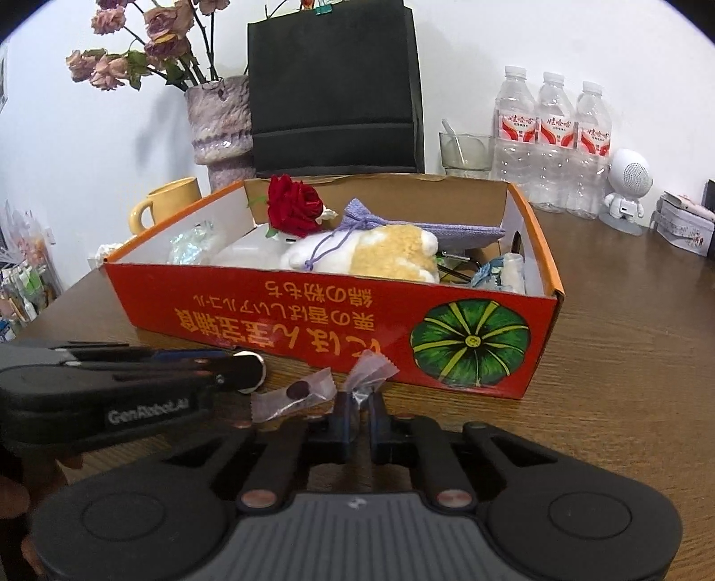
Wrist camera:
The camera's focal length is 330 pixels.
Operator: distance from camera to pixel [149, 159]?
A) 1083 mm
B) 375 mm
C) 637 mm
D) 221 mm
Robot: C
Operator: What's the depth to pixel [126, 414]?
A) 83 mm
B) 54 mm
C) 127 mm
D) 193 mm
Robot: A
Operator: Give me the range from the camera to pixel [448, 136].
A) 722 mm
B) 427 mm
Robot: B
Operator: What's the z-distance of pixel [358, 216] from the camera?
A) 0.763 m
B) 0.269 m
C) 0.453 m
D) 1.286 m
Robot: B
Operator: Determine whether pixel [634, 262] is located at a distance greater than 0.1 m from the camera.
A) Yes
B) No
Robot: A
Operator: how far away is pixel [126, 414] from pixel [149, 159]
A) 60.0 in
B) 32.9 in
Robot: B
